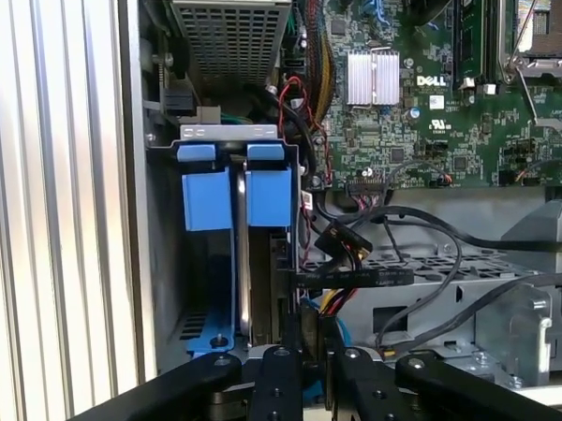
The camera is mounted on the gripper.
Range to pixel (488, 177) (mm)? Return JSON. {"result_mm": 338}
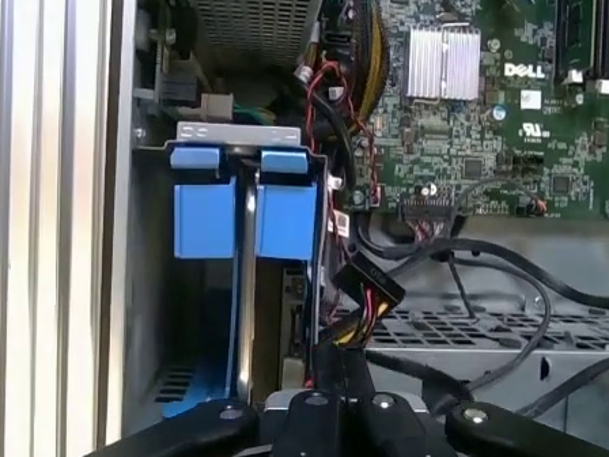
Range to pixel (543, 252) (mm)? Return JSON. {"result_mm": 359}
